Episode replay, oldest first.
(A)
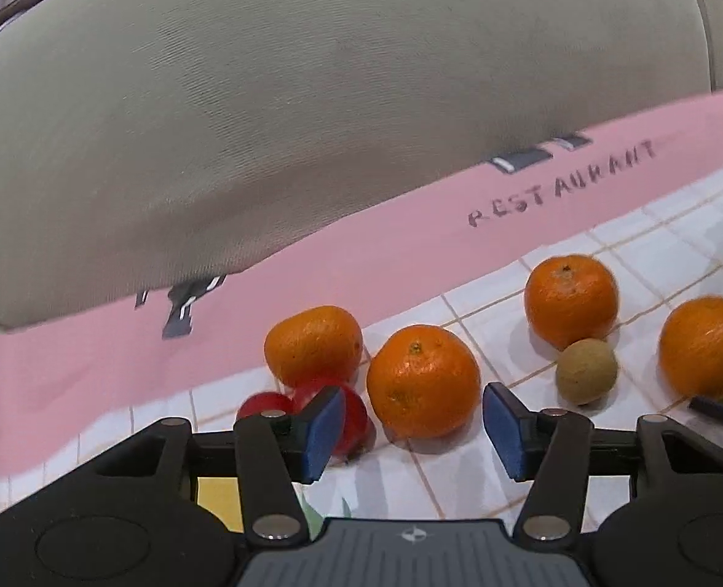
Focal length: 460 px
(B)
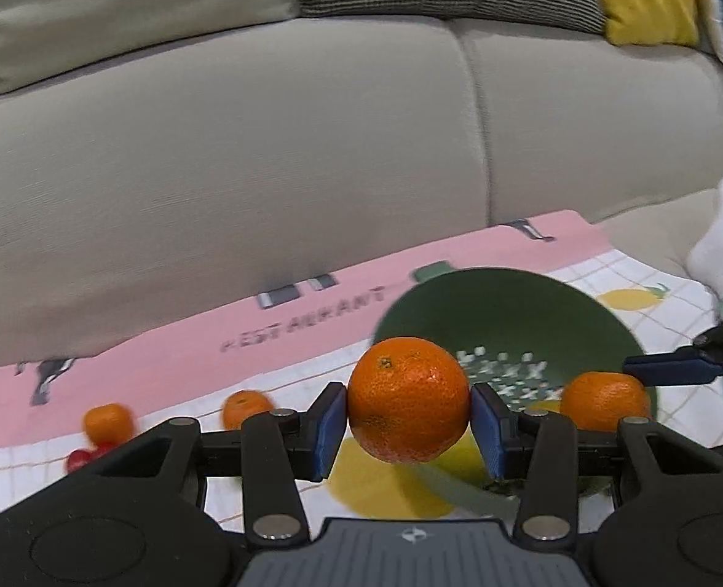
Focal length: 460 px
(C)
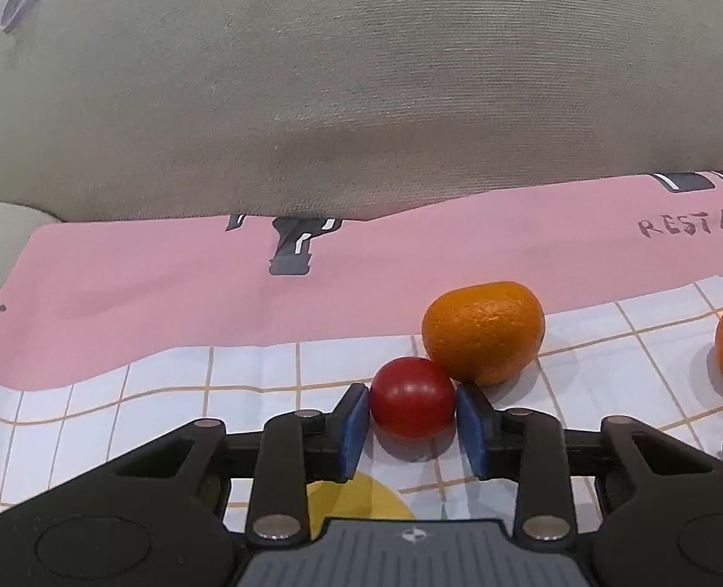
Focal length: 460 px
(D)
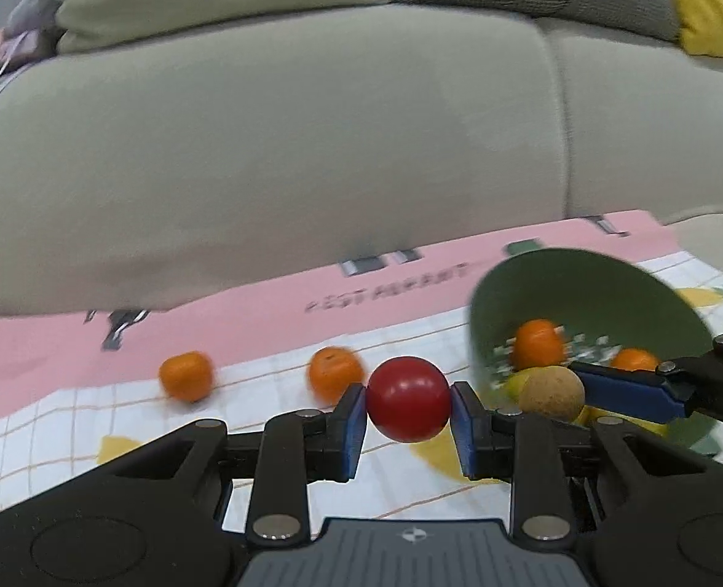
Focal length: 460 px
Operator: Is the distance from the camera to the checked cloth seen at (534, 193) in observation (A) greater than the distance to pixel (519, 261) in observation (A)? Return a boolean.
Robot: true
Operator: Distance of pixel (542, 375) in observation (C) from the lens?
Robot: The distance from the camera to pixel (542, 375) in observation (C) is 17 centimeters.
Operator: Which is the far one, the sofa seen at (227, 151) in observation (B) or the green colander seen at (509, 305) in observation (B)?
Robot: Of the sofa seen at (227, 151) in observation (B) and the green colander seen at (509, 305) in observation (B), the one sitting further away is the sofa.
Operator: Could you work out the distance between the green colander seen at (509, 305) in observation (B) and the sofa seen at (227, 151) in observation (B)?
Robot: The vector from the green colander seen at (509, 305) in observation (B) to the sofa seen at (227, 151) in observation (B) has a length of 31 centimeters.
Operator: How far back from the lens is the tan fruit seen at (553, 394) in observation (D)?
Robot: The estimated depth of the tan fruit seen at (553, 394) in observation (D) from the camera is 15 centimeters.
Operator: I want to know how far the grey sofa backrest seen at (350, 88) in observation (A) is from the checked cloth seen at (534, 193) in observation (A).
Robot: The 3D distance between the grey sofa backrest seen at (350, 88) in observation (A) and the checked cloth seen at (534, 193) in observation (A) comes to 15 centimeters.
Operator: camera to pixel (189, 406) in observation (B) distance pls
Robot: The camera sees pixel (189, 406) in observation (B) at a depth of 36 centimeters.
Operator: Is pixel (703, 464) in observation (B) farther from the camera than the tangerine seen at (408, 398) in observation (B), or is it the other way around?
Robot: Of pixel (703, 464) in observation (B) and the tangerine seen at (408, 398) in observation (B), the one with the larger depth is the tangerine seen at (408, 398) in observation (B).
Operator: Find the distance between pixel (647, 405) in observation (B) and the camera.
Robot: From where the picture was taken, pixel (647, 405) in observation (B) is about 18 centimeters away.
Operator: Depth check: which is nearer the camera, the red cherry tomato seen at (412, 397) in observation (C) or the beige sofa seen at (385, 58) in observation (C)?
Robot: Checking the red cherry tomato seen at (412, 397) in observation (C) against the beige sofa seen at (385, 58) in observation (C), the one with less depth is the red cherry tomato.
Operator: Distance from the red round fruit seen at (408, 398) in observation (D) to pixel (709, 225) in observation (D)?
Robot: In the real scene, pixel (709, 225) in observation (D) and the red round fruit seen at (408, 398) in observation (D) are separated by 70 centimeters, point to point.
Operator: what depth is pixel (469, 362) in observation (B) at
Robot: The depth of pixel (469, 362) in observation (B) is 38 centimeters.
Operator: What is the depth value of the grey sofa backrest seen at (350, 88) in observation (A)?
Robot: The image puts the grey sofa backrest seen at (350, 88) in observation (A) at a depth of 31 centimeters.
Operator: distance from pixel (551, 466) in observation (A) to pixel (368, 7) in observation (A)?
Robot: Pixel (551, 466) in observation (A) and pixel (368, 7) in observation (A) sit about 32 centimeters from each other.
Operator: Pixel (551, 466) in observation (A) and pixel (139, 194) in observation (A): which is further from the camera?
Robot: From the camera's viewpoint, the farther of pixel (551, 466) in observation (A) and pixel (139, 194) in observation (A) is pixel (139, 194) in observation (A).
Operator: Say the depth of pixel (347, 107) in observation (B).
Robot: The camera depth at pixel (347, 107) in observation (B) is 47 centimeters.
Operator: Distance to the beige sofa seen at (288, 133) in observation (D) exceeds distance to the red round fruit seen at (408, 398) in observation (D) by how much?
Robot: Relative to the camera, the beige sofa seen at (288, 133) in observation (D) is deeper than the red round fruit seen at (408, 398) in observation (D) by 31 centimeters.
